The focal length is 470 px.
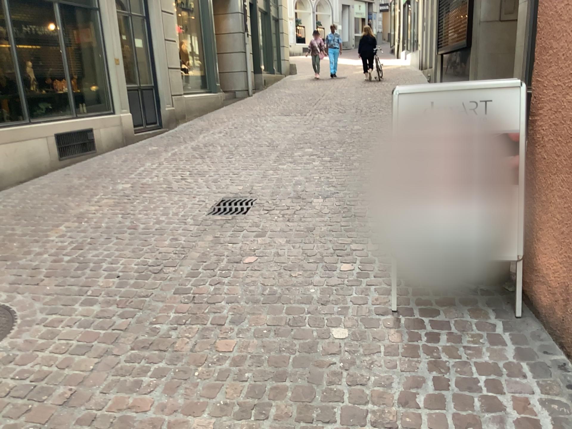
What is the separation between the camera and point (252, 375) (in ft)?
6.95

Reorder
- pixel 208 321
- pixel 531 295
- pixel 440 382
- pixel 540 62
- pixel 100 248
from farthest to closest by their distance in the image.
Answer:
pixel 100 248 > pixel 208 321 > pixel 531 295 > pixel 540 62 > pixel 440 382

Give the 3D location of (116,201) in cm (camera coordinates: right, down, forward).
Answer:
(-161, -13, 463)

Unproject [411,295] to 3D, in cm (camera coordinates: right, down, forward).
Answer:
(72, 44, 262)

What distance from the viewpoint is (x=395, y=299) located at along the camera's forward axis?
102 inches

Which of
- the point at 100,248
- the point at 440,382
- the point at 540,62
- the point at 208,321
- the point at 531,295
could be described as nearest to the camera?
the point at 440,382

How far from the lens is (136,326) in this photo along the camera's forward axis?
8.47 feet

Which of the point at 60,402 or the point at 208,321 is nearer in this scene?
the point at 60,402

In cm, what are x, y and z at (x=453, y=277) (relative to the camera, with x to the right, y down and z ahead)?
(100, 36, 274)

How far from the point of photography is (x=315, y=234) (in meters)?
3.56

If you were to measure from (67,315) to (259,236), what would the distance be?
144 centimetres

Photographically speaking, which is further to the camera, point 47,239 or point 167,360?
point 47,239

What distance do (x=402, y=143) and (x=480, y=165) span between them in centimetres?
40

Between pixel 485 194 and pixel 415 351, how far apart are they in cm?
85

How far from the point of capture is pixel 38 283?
311cm

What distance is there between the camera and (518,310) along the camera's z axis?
2.33 metres

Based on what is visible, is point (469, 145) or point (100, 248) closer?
point (469, 145)

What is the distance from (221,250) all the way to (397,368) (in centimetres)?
170

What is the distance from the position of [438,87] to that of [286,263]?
144cm

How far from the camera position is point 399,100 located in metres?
2.45

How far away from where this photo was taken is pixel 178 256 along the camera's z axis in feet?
11.0

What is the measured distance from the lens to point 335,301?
2.64 meters

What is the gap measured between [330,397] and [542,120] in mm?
1552
